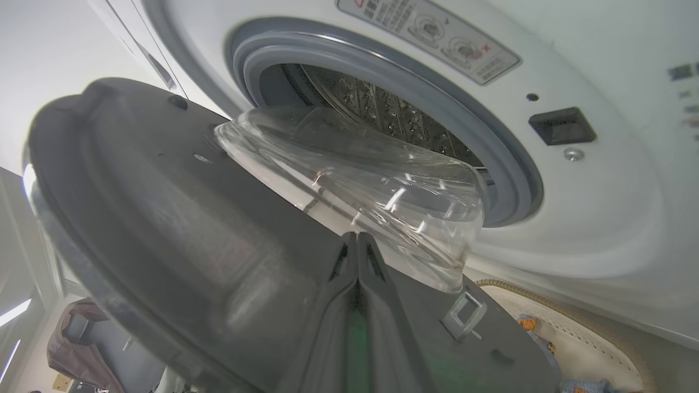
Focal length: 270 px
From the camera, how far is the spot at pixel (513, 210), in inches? 8.1 inches
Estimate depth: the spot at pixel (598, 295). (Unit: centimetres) 28.6 centimetres
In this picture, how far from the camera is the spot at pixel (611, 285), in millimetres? 233 millimetres
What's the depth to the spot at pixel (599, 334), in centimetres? 30.4 centimetres
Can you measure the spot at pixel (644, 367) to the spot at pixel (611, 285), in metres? 0.120 metres
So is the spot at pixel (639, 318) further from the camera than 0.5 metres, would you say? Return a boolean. false
